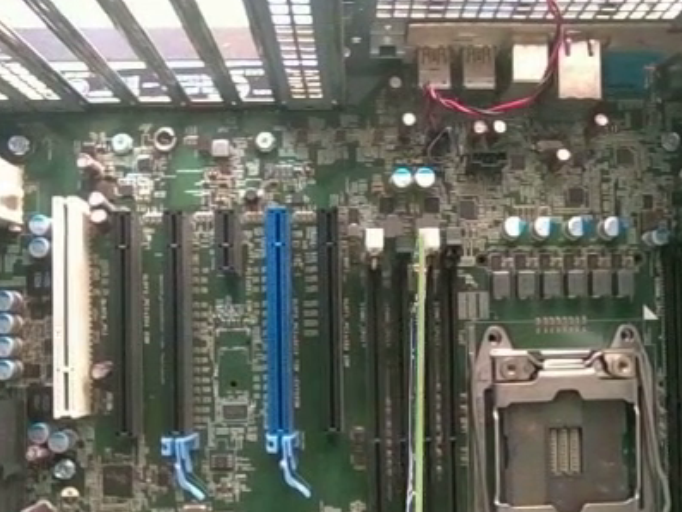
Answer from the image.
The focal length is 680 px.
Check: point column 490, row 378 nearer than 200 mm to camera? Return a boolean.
False
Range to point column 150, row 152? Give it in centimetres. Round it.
Around 29 cm
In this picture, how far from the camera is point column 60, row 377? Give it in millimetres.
Around 263 mm
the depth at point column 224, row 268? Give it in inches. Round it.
Around 11 in
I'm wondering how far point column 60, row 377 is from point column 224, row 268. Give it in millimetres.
Around 75 mm
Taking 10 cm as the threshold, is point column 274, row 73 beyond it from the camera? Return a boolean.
True
